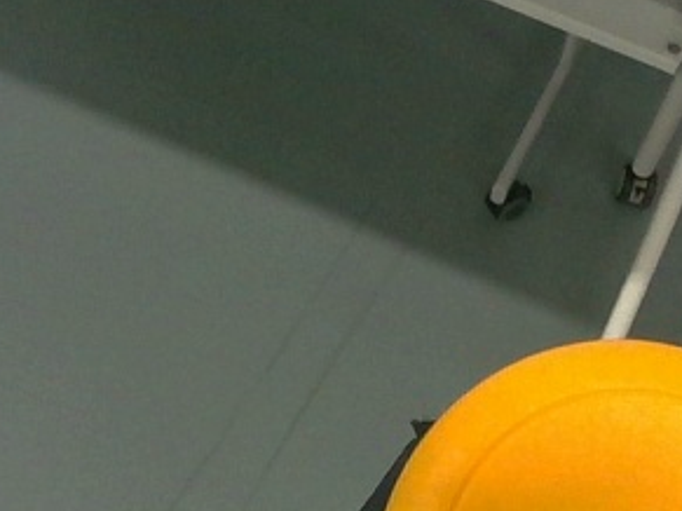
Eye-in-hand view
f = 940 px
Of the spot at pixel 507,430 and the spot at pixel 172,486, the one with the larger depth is the spot at pixel 172,486.
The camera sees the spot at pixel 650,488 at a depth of 6 centimetres.
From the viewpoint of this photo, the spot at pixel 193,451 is 111 centimetres away.
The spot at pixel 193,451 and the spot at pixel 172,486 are 4 centimetres apart.
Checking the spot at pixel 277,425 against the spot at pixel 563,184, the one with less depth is the spot at pixel 277,425.
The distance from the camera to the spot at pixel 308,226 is 127 centimetres.
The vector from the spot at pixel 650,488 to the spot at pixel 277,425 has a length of 108 centimetres.
